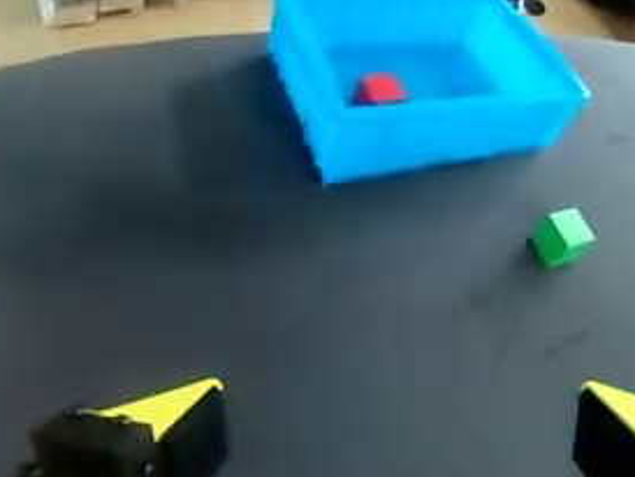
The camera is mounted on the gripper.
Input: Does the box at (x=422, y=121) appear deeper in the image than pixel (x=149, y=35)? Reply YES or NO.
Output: NO.
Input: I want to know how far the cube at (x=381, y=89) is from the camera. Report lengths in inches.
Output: Around 13.8 inches.
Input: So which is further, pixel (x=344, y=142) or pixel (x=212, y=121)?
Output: Pixel (x=212, y=121).
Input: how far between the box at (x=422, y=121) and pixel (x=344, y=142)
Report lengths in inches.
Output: Around 2.1 inches.
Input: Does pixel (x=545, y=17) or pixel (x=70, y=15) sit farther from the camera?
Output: Pixel (x=545, y=17).
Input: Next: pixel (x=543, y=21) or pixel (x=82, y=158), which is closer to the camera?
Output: Pixel (x=82, y=158).
